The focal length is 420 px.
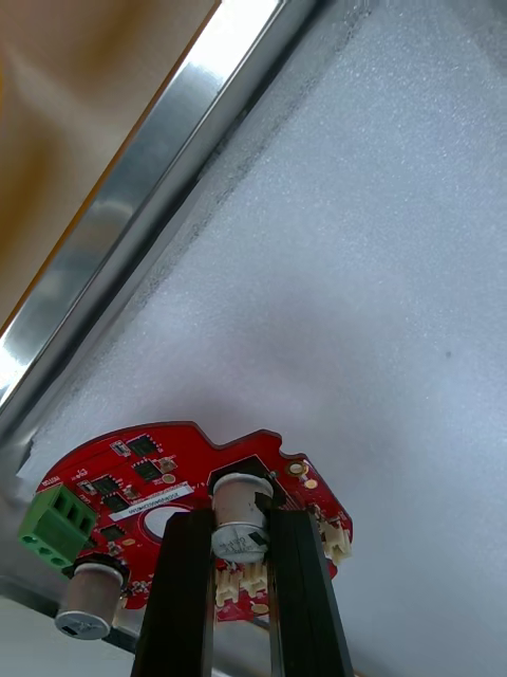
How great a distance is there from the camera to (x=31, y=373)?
13.1 cm

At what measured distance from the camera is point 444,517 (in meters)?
0.179

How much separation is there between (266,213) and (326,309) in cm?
3.8

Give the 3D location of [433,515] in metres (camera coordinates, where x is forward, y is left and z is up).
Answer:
(0.179, -0.083, -0.081)

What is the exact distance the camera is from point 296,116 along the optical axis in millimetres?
119

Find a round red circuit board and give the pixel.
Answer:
[158,482]

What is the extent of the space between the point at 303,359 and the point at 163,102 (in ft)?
0.301

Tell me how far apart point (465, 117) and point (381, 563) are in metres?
0.183

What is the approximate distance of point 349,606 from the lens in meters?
0.199

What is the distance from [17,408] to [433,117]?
161mm

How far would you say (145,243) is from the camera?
4.98 inches

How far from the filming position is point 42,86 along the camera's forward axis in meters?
0.118

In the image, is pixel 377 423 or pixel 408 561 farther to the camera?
pixel 408 561

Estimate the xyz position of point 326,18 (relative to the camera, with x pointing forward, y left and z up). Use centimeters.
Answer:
(11.0, -2.2, 8.3)

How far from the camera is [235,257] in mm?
134

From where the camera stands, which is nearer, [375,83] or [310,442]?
[375,83]

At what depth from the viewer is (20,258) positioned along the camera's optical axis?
0.446 ft

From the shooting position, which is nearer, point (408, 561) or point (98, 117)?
point (98, 117)
